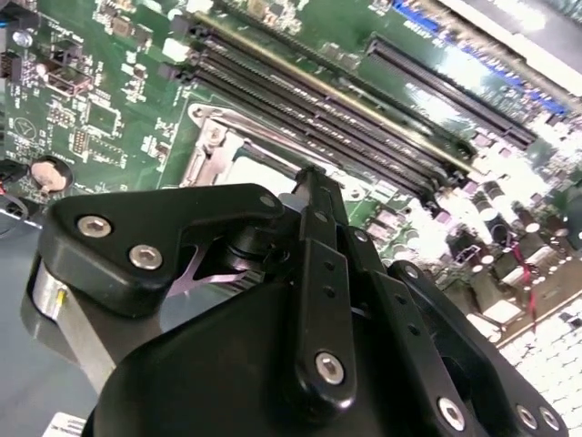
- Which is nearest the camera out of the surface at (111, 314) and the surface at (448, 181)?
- The surface at (111, 314).
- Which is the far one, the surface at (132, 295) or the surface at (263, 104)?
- The surface at (263, 104).
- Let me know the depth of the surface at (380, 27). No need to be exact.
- 0.15 metres.
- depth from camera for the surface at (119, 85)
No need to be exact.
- 0.18 metres.
